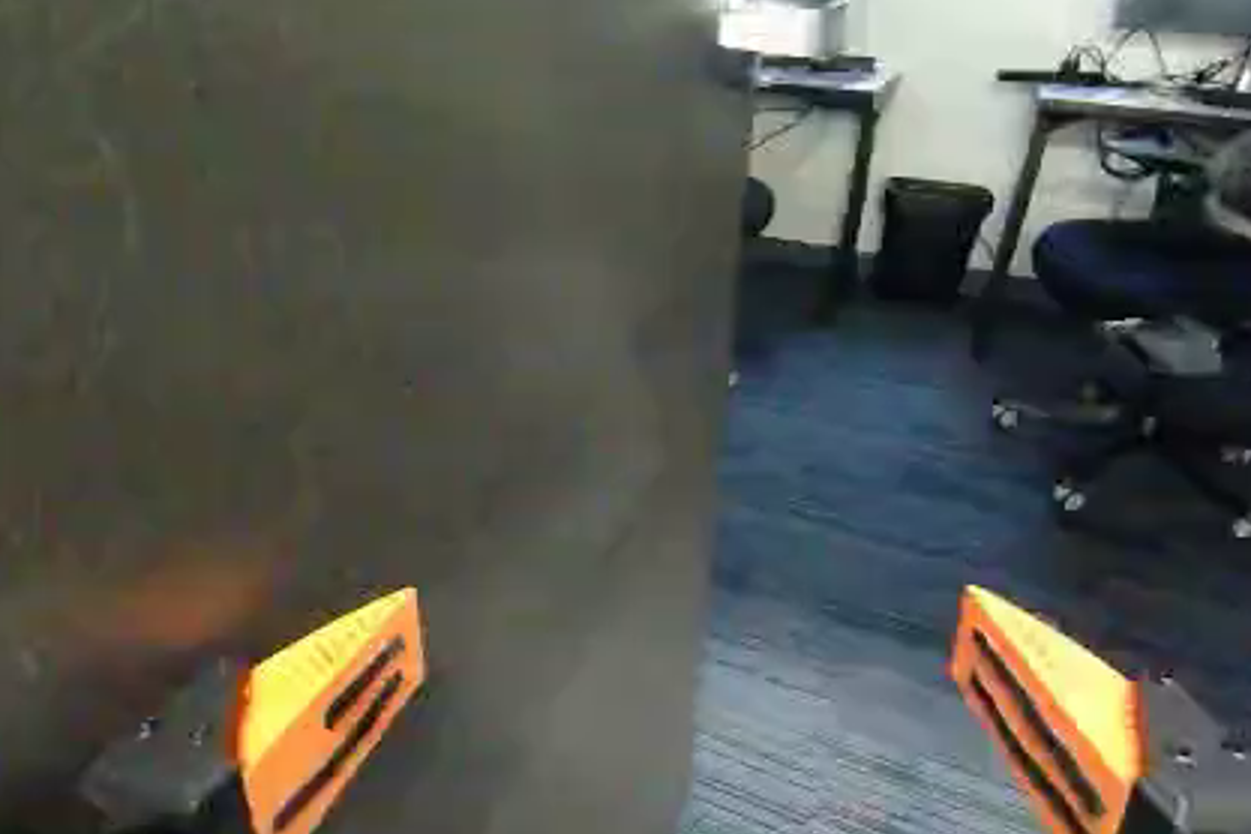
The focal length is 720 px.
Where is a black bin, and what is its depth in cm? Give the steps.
Pixel: (934, 220)
Edge pixels: (923, 301), (940, 185)
Size in the image = √((940 - 923)² + (301 - 185)²) = 117 px
Physical size ≈ 40.5 cm
Distance = focal length × physical size / size in the image = 720 × 40.5 / 117 = 249.2 cm
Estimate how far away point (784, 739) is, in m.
1.130
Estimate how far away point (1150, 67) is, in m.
2.214
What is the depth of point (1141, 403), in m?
1.816
